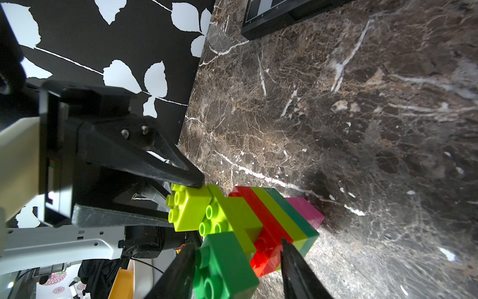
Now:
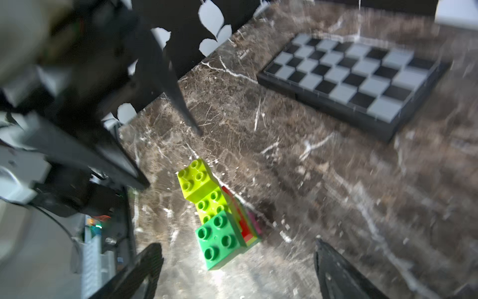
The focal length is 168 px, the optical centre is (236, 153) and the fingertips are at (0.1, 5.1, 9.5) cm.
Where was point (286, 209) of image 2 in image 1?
[340, 171]
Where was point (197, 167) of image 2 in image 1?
[176, 189]
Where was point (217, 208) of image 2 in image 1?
[215, 228]
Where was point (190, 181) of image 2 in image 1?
[176, 207]
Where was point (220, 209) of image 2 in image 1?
[218, 229]
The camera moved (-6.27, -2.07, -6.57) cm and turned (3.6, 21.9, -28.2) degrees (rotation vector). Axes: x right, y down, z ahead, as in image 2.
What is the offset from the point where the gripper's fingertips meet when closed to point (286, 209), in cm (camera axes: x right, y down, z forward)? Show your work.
Same point in image 1: (340, 171)
Lens distortion: small
Without the rotation = (340, 171) rotated by (-3.6, -21.9, 28.2) degrees = (248, 206)
Disparity in x = 248 - 286 = -38 px
Pixels from centre = 248 - 236 = 12 px
Depth = (focal length * move right - pixels from centre * move ahead) / disparity = (168 * (-6.27) - 12 * (-6.57)) / (-38) = (-1053.36 - (-78.84)) / (-38) = -974.52 / (-38) = 25.6 cm
Right of the camera ≈ 7.6 cm
Down from the camera ≈ 7.9 cm
From the fingertips = (right, down, depth) - fingertips = (7.6, 7.9, 25.6) - (0.1, 5.1, 9.5) = (7.5, 2.8, 16.1) cm
Between the fingers? no
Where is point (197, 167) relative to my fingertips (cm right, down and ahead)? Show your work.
Same point in image 1: (176, 189)
Lens distortion: small
Without the rotation = (176, 189) rotated by (-3.6, -21.9, 28.2) degrees = (71, 150)
Disparity in x = 71 - 197 = -126 px
Pixels from centre = 71 - 236 = -165 px
Depth = (focal length * move right - pixels from centre * move ahead) / disparity = (168 * (-6.27) - (-165) * (-6.57)) / (-126) = (-1053.36 - 1084.05) / (-126) = -2137.41 / (-126) = 17.0 cm
Right of the camera ≈ -4.0 cm
Down from the camera ≈ 1.2 cm
From the fingertips = (right, down, depth) - fingertips = (-4.0, 1.2, 17.0) - (0.1, 5.1, 9.5) = (-4.1, -3.9, 7.5) cm
Between the fingers? no
